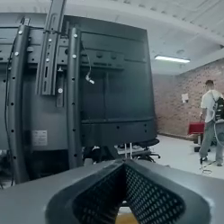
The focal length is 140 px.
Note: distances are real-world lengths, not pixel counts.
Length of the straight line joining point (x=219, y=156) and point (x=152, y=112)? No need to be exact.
about 7 ft
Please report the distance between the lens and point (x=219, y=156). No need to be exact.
about 6 ft
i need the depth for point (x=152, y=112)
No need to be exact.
about 2 ft
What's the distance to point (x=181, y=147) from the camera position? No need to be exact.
about 11 ft
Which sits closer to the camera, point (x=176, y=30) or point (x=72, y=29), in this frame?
point (x=72, y=29)
